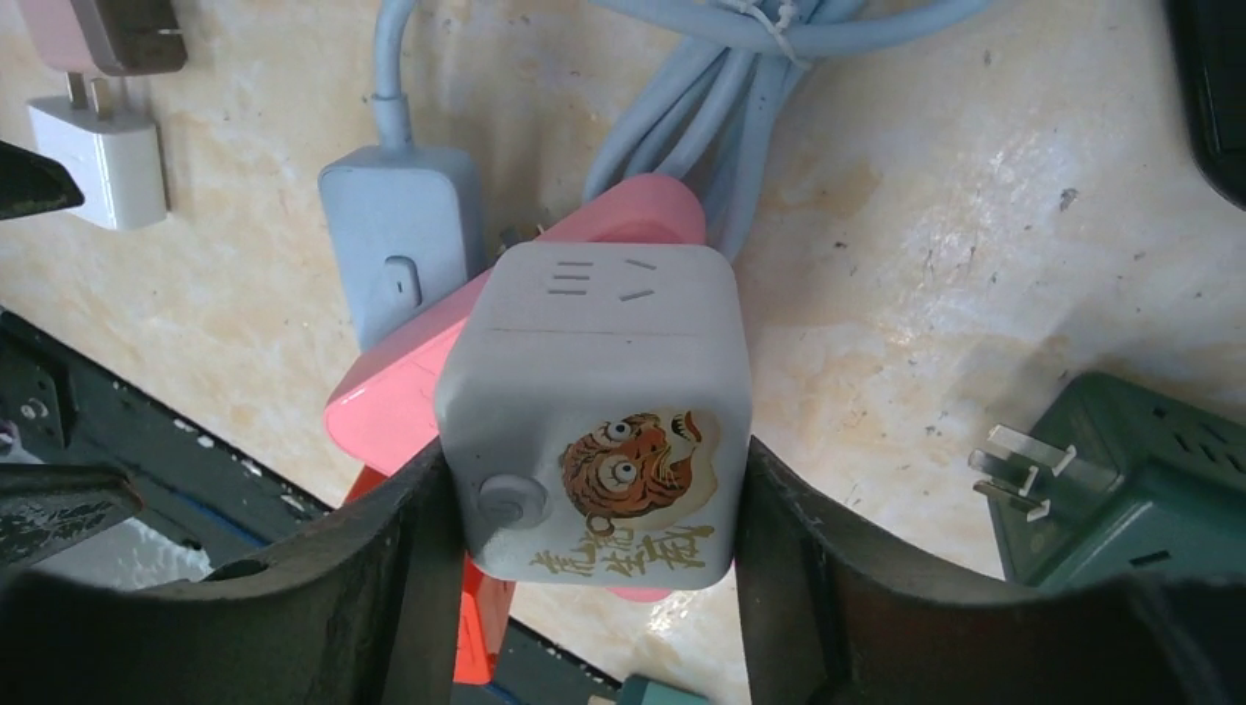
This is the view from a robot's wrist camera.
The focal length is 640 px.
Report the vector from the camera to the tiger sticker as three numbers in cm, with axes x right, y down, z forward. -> [0.2, 1.9, 11.1]
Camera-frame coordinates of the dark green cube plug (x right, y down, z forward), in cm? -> [12.3, 2.9, 15.1]
